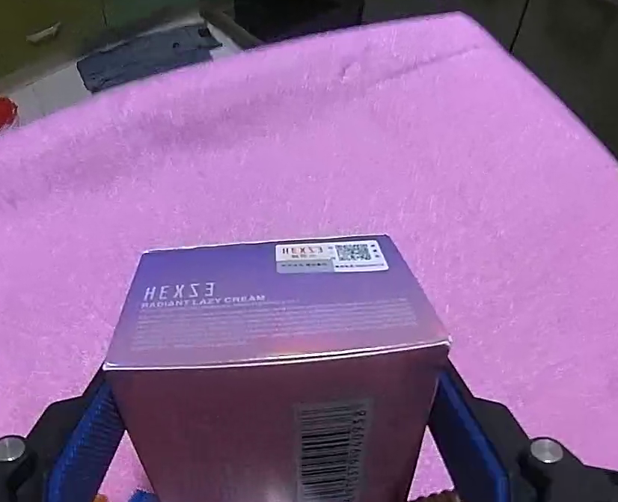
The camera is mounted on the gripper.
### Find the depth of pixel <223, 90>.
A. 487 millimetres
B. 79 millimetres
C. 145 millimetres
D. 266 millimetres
D

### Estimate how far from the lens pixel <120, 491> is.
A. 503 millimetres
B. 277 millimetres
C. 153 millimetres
C

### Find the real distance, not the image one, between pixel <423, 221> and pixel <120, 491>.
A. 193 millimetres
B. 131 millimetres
A

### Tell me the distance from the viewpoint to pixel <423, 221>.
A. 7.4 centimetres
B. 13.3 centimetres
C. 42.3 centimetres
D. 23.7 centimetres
D

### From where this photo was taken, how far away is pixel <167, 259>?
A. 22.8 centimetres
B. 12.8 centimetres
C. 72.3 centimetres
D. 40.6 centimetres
B

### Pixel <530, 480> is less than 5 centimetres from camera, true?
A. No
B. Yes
A

